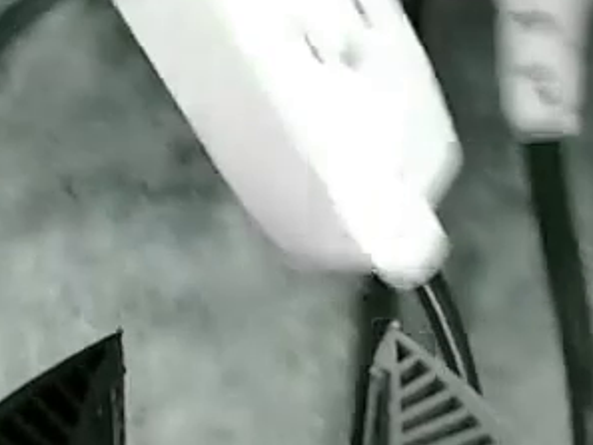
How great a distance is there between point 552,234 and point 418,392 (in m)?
0.046

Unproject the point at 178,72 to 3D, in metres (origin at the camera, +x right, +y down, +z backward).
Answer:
(-0.015, -0.019, -0.115)

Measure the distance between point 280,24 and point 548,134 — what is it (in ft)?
0.158

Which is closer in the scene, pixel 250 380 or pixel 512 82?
pixel 512 82

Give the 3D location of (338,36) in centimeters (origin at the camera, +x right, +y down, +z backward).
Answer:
(0.5, -2.4, -11.8)

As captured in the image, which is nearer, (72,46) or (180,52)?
(180,52)

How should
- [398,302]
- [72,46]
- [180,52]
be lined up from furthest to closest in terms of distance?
[398,302], [72,46], [180,52]

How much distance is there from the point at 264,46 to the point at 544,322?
79mm

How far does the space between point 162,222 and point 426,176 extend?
0.044 meters

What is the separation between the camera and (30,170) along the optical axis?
0.468 feet

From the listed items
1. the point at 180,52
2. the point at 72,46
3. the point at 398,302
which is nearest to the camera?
the point at 180,52

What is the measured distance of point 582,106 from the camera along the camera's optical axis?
14.6cm

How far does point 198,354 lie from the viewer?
0.157 meters

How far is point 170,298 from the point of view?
15.3 cm

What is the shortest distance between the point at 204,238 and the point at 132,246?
0.012 metres

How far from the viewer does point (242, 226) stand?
14.9 centimetres

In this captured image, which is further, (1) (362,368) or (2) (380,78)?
(1) (362,368)

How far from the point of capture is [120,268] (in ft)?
0.492

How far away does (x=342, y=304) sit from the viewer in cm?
15.6

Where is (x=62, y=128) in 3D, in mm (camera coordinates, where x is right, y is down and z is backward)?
(-37, -15, -141)

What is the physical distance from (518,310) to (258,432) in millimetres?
50

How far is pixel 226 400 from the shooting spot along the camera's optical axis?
0.161 metres

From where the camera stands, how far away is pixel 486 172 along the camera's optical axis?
0.149m
